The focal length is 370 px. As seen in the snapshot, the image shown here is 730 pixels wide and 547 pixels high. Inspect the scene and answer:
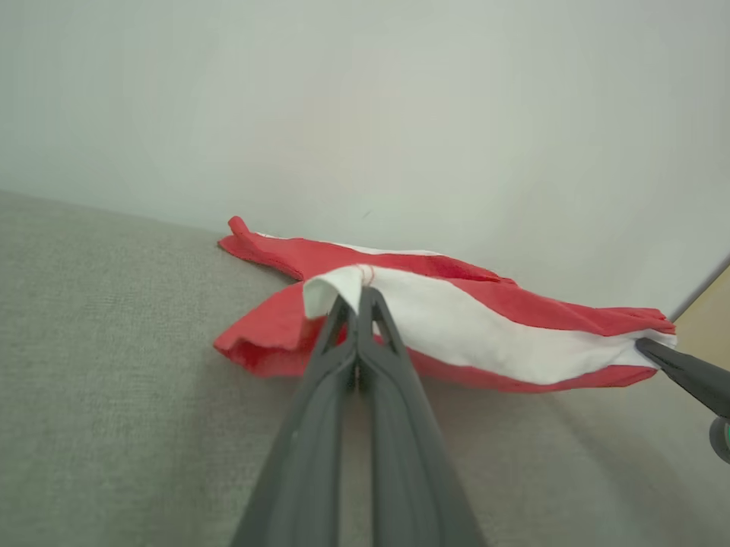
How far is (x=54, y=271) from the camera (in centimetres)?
19.3

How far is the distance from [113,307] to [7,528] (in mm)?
111

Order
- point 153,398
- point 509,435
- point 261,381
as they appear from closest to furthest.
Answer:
point 153,398 → point 261,381 → point 509,435

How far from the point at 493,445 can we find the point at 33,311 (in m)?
0.262

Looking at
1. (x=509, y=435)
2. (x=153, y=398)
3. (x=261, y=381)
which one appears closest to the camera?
(x=153, y=398)

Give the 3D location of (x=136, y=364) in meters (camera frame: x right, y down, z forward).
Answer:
(-0.108, 0.043, 0.168)

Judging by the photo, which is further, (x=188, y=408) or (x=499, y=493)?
(x=499, y=493)

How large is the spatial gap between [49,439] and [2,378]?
35 mm

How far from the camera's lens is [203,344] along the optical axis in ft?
0.644

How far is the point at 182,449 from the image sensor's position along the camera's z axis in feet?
0.481

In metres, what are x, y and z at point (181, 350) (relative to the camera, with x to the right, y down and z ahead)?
(-0.096, 0.040, 0.186)

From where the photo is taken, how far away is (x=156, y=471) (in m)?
0.135

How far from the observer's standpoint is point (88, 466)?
0.125m

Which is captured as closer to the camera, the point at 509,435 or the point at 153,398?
the point at 153,398

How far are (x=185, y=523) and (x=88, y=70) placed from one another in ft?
1.126

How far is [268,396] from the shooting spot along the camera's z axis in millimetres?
188

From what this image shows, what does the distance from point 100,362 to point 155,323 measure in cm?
3.7

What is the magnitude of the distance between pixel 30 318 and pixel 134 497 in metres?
0.102

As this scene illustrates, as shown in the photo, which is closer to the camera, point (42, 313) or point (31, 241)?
point (42, 313)

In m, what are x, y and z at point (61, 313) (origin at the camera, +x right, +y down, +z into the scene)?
(-0.150, 0.020, 0.171)

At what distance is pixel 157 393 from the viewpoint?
160mm

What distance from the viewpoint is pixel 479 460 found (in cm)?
21.5

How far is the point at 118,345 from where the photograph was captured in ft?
0.562
